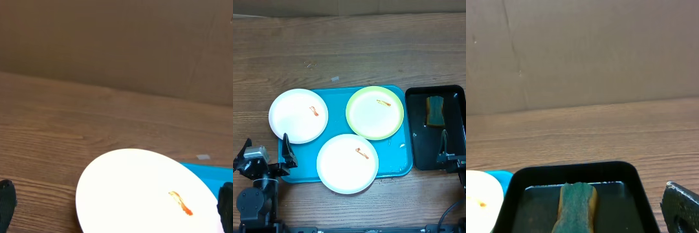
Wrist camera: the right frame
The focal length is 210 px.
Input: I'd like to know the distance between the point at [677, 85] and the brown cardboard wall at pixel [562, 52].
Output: 33.9 centimeters
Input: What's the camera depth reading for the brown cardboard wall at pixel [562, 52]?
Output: 56.7 centimeters
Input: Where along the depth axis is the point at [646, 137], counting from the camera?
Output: 46.2 centimeters
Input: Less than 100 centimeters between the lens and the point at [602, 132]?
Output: yes
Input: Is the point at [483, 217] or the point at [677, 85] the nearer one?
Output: the point at [483, 217]
